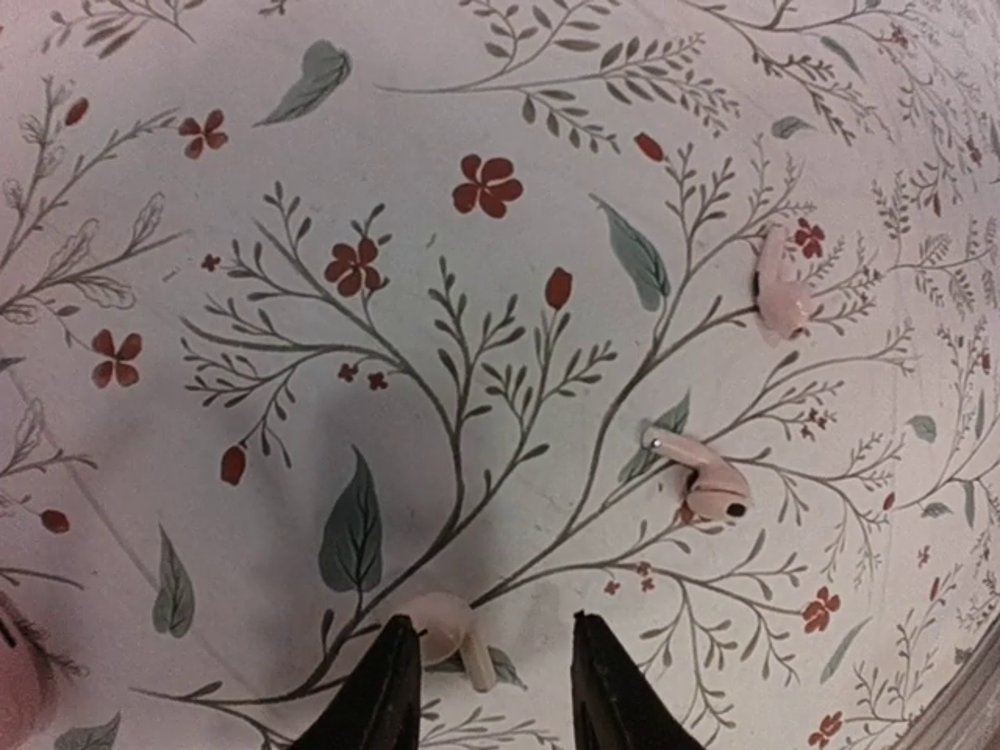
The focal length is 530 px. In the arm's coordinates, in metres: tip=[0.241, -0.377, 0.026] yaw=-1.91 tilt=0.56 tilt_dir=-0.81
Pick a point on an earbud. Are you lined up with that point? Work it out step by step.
Earbud: pixel (716, 488)
Going straight down, the gripper lands at: (471, 598)
Offset right in the picture: about 0.057 m
Offset up in the picture: about 0.023 m
Picture right, in the arm's axes = (cos(yaw), sin(yaw)) = (cos(-1.91), sin(-1.91)) = (-0.333, -0.943)
Picture up, in the arm's axes = (-sin(yaw), cos(yaw)) = (0.943, -0.333)
Move = offset right * picture right + offset up * picture up = 0.057 * (-0.333, -0.943) + 0.023 * (0.943, -0.333) = (0.003, -0.061) m
Goal = tip + move = (0.241, -0.377) + (0.003, -0.061) = (0.244, -0.438) m
Length of the move = sqrt(0.003^2 + (-0.061)^2) = 0.061 m
Lined up (within 0.02 m)? 0.061 >= 0.02, so no
